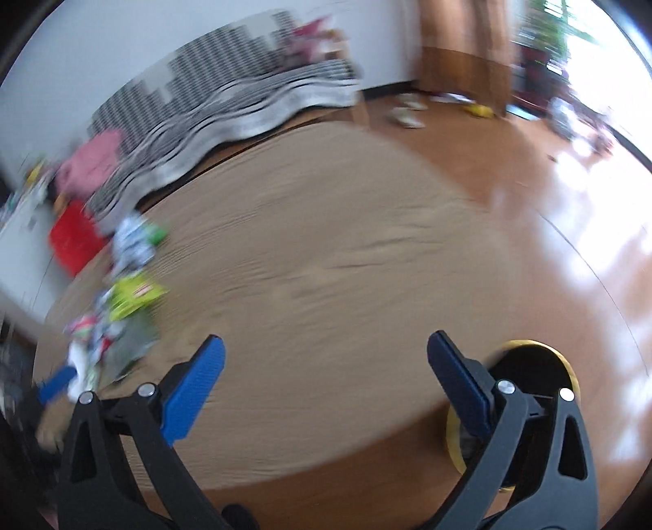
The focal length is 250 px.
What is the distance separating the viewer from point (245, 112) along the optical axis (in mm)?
816

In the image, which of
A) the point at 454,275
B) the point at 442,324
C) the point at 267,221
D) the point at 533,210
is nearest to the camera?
the point at 442,324

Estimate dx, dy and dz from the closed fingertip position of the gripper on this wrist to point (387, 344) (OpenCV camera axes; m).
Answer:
(0.045, 0.023, 0.053)

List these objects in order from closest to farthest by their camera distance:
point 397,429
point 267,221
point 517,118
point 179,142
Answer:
1. point 397,429
2. point 267,221
3. point 179,142
4. point 517,118

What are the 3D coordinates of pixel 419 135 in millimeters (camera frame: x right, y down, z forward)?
(508, -727, 1176)

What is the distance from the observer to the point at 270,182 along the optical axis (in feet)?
1.177

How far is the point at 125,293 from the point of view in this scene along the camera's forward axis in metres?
0.238

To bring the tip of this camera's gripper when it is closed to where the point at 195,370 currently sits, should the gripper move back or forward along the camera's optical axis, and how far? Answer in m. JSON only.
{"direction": "back", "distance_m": 0.049}

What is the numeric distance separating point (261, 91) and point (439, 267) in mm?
1006

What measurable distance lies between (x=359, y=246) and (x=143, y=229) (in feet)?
1.068

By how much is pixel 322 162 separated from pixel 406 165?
127mm

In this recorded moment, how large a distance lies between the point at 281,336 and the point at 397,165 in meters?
0.260

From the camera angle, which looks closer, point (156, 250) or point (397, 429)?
point (397, 429)

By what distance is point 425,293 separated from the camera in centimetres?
19.8

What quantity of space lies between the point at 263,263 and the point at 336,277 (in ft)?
0.277

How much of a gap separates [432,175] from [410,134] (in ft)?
3.768

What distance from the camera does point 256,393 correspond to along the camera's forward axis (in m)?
0.181

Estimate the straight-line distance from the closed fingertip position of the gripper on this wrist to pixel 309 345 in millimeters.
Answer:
75

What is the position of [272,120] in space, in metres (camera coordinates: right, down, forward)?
(-0.226, -0.598, 0.876)

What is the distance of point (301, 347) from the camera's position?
19.7 cm

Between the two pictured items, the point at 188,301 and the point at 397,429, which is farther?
the point at 188,301

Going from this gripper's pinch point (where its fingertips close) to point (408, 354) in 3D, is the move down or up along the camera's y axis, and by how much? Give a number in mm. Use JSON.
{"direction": "down", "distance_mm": 29}

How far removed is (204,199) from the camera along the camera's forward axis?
39.1 centimetres

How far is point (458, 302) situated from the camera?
18.4 centimetres

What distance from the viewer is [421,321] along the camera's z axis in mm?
185

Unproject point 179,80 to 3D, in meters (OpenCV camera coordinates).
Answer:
(-0.863, -1.084, 0.951)
